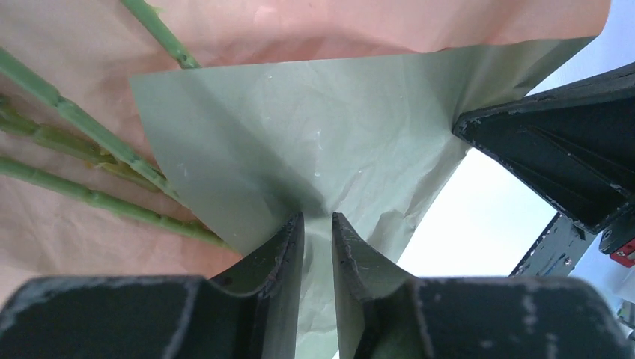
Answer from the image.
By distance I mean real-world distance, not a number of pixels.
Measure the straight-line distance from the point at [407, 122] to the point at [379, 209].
1.9 in

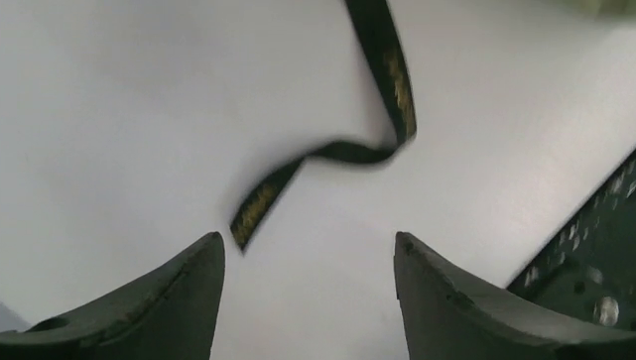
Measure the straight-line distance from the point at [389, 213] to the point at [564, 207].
4.2 in

